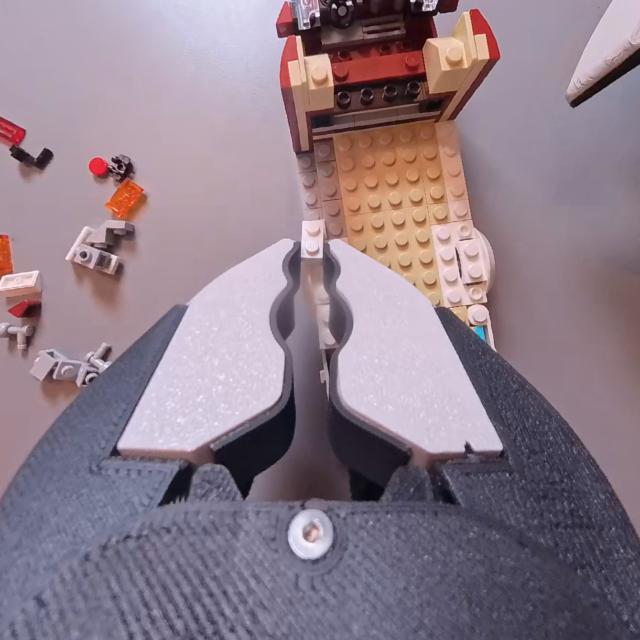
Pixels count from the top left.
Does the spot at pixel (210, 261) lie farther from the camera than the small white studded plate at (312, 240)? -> yes
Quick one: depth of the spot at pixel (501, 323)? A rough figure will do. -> ~167 mm
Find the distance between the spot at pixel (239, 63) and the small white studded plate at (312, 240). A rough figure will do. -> ~99 mm
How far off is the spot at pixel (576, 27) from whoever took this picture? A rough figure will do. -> ~159 mm
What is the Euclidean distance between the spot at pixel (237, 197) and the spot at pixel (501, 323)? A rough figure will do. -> ~127 mm
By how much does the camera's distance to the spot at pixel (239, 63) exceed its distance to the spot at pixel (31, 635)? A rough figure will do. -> ~116 mm
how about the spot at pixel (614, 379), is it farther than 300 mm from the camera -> no
